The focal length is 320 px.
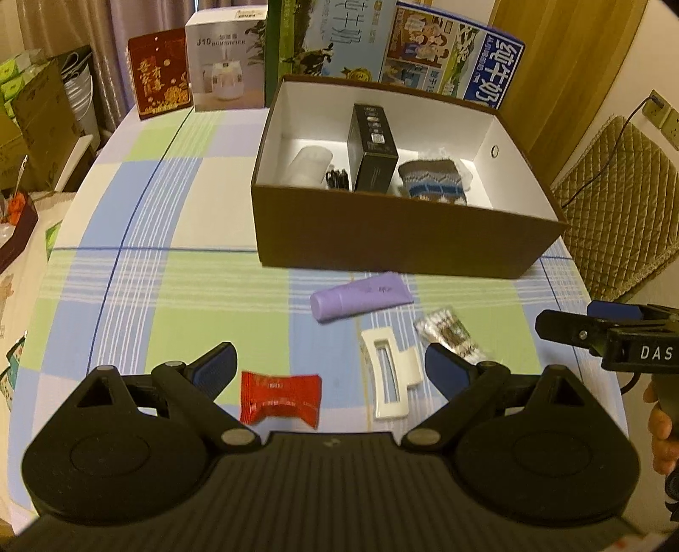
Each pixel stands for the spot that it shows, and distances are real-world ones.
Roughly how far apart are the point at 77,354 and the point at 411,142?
0.556 meters

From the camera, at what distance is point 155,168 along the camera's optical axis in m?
0.415

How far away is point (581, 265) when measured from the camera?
2.399ft

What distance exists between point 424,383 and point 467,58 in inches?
22.79

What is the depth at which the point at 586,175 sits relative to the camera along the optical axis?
2.254 feet

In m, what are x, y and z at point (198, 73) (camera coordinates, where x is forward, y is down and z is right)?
(0.438, -0.339, -0.230)

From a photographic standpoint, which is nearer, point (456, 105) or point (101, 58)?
point (456, 105)

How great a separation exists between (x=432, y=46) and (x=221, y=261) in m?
0.527

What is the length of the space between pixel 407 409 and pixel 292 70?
0.530 meters

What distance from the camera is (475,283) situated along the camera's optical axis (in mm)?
372

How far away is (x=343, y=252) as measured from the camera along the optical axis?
0.328 meters

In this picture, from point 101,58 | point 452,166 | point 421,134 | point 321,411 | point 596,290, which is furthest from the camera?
point 101,58

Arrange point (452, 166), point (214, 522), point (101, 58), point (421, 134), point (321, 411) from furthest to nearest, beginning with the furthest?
point (101, 58) → point (421, 134) → point (452, 166) → point (321, 411) → point (214, 522)

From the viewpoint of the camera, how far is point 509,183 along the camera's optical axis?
40.2 centimetres

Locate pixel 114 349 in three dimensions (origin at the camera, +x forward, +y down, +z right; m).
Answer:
(0.269, 0.085, -0.229)

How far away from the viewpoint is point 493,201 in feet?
1.471

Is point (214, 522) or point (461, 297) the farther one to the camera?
point (461, 297)

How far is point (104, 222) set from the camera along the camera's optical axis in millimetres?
353

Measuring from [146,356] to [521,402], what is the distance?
31.8cm

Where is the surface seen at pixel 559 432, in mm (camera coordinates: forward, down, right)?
(50, 37, 51)

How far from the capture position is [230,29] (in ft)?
1.245

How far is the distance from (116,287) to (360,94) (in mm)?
415
